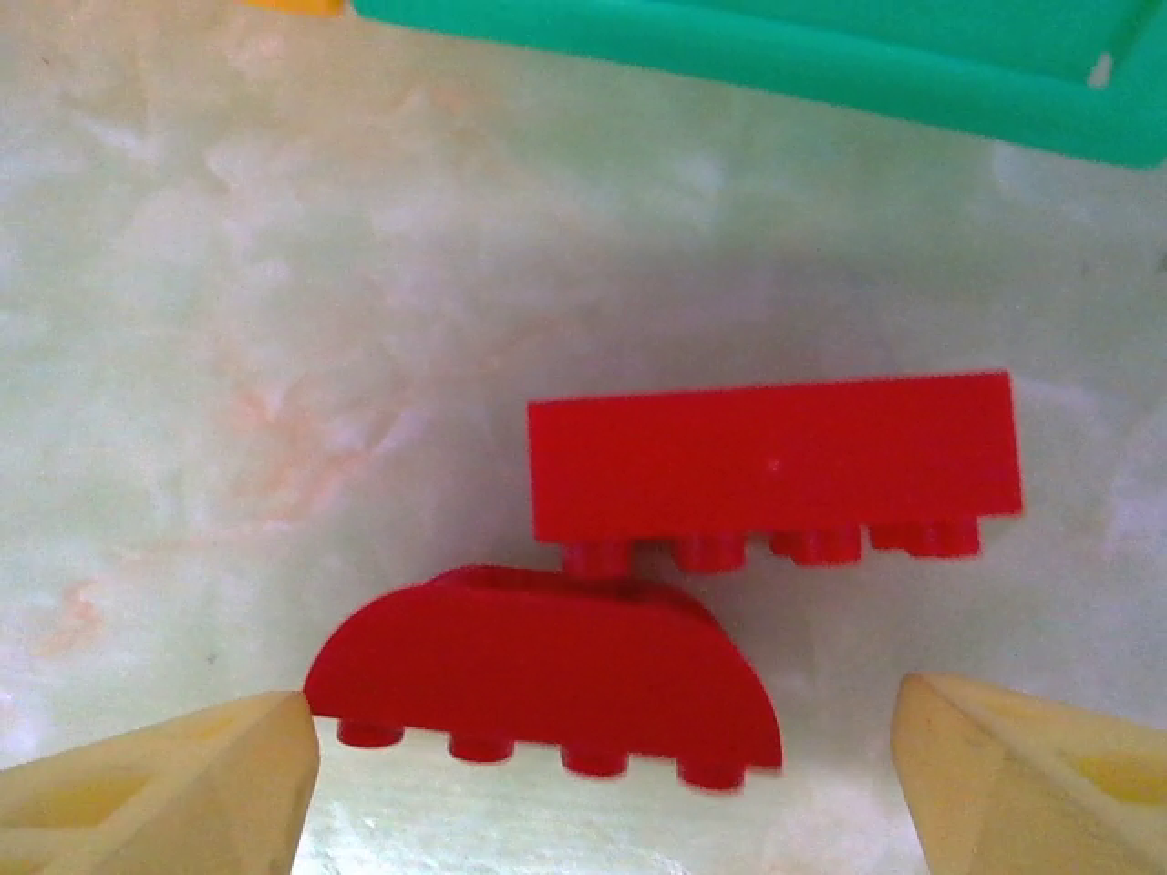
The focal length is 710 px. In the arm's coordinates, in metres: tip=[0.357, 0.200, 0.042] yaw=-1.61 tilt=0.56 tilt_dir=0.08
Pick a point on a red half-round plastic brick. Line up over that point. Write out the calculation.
Red half-round plastic brick: pixel (538, 666)
Going straight down, the gripper lands at: (601, 716)
Offset right in the image ~ -0.007 m
Offset up in the image ~ 0.008 m
Image right, in the arm's axes = (cos(yaw), sin(yaw)) = (cos(-1.61), sin(-1.61)) = (-0.039, -0.999)
Image up, in the arm's axes = (-sin(yaw), cos(yaw)) = (0.999, -0.039)
Move = offset right * image right + offset up * image up = -0.007 * (-0.039, -0.999) + 0.008 * (0.999, -0.039) = (0.008, 0.007) m
Target = tip + move = (0.357, 0.200) + (0.008, 0.007) = (0.365, 0.207) m
Distance to move = sqrt(0.008**2 + 0.007**2) = 0.011 m
Lined up before moving (within 0.02 m)? 0.011 < 0.02, so yes
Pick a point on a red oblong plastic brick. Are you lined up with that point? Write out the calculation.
Red oblong plastic brick: pixel (775, 458)
Going straight down, the gripper lands at: (601, 716)
Offset right in the image ~ 0.024 m
Offset up in the image ~ 0.033 m
Image right, in the arm's axes = (cos(yaw), sin(yaw)) = (cos(-1.61), sin(-1.61)) = (-0.039, -0.999)
Image up, in the arm's axes = (-sin(yaw), cos(yaw)) = (0.999, -0.039)
Move = offset right * image right + offset up * image up = 0.024 * (-0.039, -0.999) + 0.033 * (0.999, -0.039) = (0.032, -0.025) m
Target = tip + move = (0.357, 0.200) + (0.032, -0.025) = (0.389, 0.175) m
Distance to move = sqrt(0.032**2 + (-0.025)**2) = 0.041 m
Lined up (within 0.02 m)? 0.041 >= 0.02, so no
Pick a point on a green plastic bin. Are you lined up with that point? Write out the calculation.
Green plastic bin: pixel (821, 55)
Going straight down, the gripper lands at: (601, 716)
Offset right in the image ~ 0.033 m
Offset up in the image ~ 0.087 m
Image right, in the arm's axes = (cos(yaw), sin(yaw)) = (cos(-1.61), sin(-1.61)) = (-0.039, -0.999)
Image up, in the arm's axes = (-sin(yaw), cos(yaw)) = (0.999, -0.039)
Move = offset right * image right + offset up * image up = 0.033 * (-0.039, -0.999) + 0.087 * (0.999, -0.039) = (0.086, -0.036) m
Target = tip + move = (0.357, 0.200) + (0.086, -0.036) = (0.443, 0.164) m
Distance to move = sqrt(0.086**2 + (-0.036)**2) = 0.093 m
Lined up (within 0.02 m)? 0.093 >= 0.02, so no
